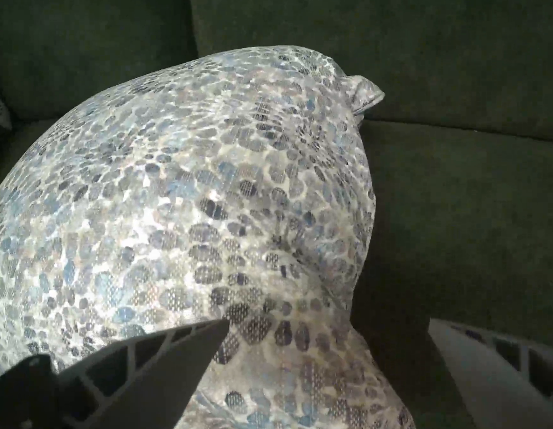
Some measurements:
[request] How far is the spot at x=458, y=225 away from the spot at x=175, y=159 (mm)? Just the number.
[reply] 353
[request] So is the spot at x=250, y=57 further from the camera than 200 millimeters, would you say?
[reply] Yes
[request] If you stretched a string from the spot at x=413, y=31 straight to the spot at x=250, y=57, how long would it be (mm)? Just the number.
[reply] 306
[request] Give me the range from the camera to the spot at x=413, y=31. Answer in mm. Just the number.
[reply] 432
[request] Is the spot at x=234, y=67 less than 100 millimeters from the camera?
[reply] No
[request] Of the spot at x=458, y=225 and the spot at x=175, y=159, is the latter farther from the camera?
[reply] No
[request] What's the camera depth reading for the spot at x=376, y=393 (mm)? Just the number.
[reply] 141
